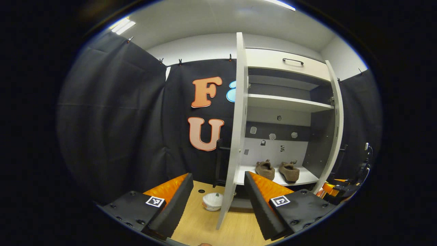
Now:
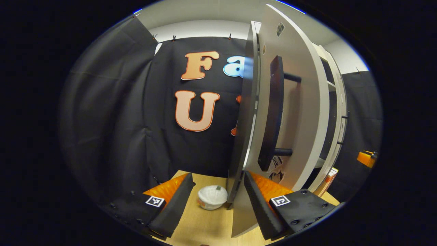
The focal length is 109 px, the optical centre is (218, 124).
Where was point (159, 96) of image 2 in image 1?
[175, 121]
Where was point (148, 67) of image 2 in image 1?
[162, 93]
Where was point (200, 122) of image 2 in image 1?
[210, 143]
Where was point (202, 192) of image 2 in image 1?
[205, 197]
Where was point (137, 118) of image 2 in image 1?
[157, 139]
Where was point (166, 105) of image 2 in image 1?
[181, 128]
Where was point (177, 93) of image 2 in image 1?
[189, 119]
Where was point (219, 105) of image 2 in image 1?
[223, 129]
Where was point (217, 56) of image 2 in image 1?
[220, 82]
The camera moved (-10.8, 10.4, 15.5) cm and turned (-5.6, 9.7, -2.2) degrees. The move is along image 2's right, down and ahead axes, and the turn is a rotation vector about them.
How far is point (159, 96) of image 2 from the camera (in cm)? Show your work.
Match in image 1: (175, 121)
Lens distortion: too large to triangulate
Depth ≈ 78.5 cm
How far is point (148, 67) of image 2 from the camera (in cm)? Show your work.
Match in image 1: (162, 93)
Lens distortion: too large to triangulate
Depth ≈ 72.0 cm
